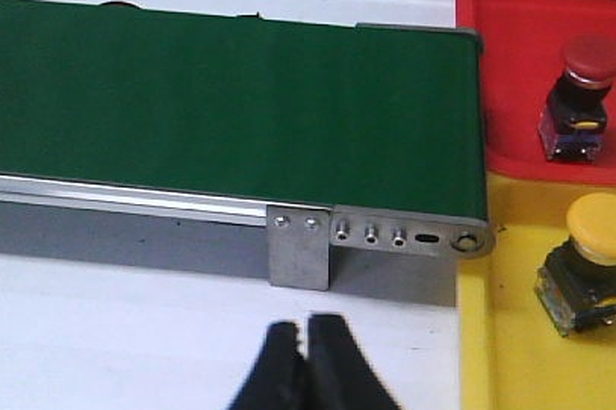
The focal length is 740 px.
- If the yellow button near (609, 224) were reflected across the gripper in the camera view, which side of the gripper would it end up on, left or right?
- left
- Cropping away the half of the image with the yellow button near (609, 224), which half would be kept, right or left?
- left
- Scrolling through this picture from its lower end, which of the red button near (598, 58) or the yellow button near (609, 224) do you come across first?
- the yellow button
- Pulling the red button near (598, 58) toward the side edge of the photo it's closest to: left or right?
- right
